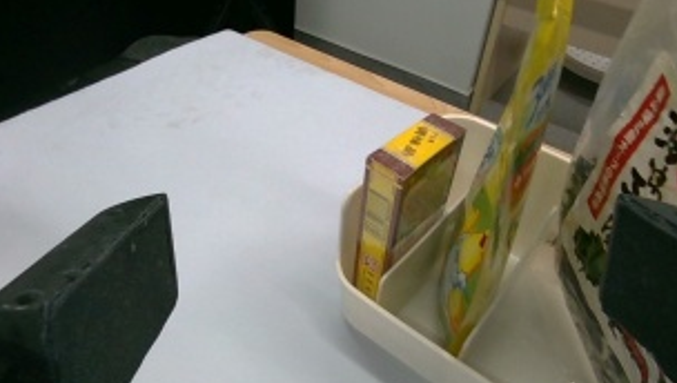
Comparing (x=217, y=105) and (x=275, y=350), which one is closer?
(x=275, y=350)

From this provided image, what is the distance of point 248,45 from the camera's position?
0.588 meters

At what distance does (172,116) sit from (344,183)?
0.189m

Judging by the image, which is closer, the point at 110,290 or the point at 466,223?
the point at 110,290

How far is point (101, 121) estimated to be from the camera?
0.460 meters

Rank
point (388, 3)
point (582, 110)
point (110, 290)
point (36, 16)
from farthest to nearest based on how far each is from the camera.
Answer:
point (582, 110)
point (388, 3)
point (36, 16)
point (110, 290)

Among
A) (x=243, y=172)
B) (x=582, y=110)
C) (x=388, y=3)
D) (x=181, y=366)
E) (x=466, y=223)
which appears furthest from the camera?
(x=582, y=110)

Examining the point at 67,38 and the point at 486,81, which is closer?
the point at 67,38

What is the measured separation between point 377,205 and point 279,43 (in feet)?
1.461

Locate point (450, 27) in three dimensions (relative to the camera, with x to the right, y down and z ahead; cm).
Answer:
(34.7, -50.5, 147.3)

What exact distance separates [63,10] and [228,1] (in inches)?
18.07

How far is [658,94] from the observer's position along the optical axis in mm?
194

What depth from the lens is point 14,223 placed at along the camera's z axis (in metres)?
0.362

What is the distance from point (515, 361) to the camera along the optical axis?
11.71 inches

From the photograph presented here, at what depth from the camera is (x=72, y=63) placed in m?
1.452

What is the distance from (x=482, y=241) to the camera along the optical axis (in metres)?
0.246

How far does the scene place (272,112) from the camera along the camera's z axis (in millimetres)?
487

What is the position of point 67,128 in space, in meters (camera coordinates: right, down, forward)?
(-0.252, -0.059, 0.451)

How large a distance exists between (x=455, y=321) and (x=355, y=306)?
5.8cm

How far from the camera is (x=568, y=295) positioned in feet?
0.890

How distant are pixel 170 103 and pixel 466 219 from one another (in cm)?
34.5

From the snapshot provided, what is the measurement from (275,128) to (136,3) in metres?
1.283

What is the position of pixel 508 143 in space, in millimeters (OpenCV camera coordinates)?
(79, -22, 221)
